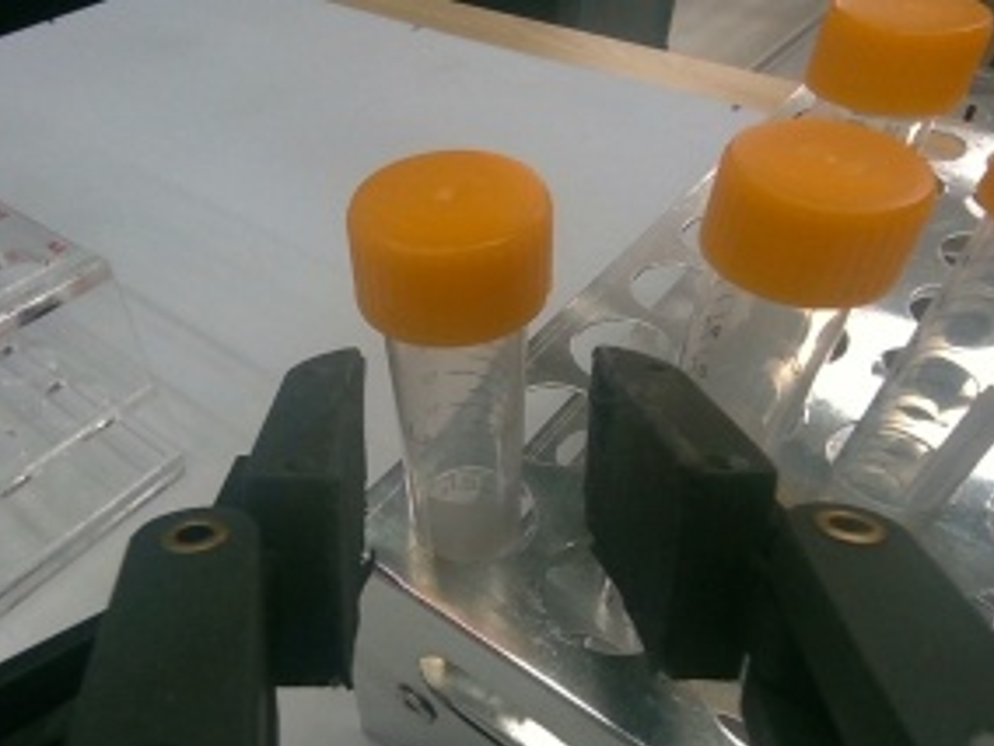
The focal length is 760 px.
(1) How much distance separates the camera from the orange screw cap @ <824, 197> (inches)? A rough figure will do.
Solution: 3
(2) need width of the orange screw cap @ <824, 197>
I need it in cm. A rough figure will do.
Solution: 2
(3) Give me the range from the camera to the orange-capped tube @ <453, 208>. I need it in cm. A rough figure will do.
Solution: 7
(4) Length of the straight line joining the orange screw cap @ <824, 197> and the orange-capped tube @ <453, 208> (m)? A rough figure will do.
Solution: 0.04
